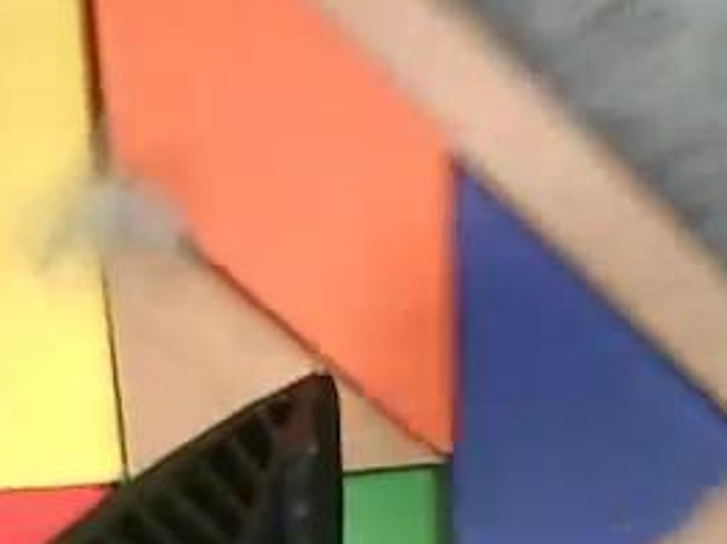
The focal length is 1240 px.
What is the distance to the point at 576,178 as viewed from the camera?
0.131 m

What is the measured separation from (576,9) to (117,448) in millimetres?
69

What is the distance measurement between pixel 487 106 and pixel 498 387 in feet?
0.106

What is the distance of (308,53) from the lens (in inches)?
4.92

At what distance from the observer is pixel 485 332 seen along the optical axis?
0.448 ft

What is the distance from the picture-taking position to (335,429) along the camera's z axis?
13.0 centimetres

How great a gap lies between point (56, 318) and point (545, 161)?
54 mm

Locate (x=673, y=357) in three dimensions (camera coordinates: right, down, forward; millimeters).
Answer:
(35, 10, 139)

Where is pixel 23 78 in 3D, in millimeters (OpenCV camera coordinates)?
(-34, -19, 125)

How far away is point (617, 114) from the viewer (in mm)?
137

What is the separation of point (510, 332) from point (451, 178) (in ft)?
0.063

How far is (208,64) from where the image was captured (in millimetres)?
125

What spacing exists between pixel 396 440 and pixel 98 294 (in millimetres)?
36

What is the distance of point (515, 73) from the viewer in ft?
0.416

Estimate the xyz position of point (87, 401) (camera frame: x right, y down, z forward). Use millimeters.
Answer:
(-30, 14, 137)

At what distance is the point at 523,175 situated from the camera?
13.1cm

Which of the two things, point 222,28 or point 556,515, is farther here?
point 556,515

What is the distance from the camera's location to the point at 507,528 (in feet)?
0.474
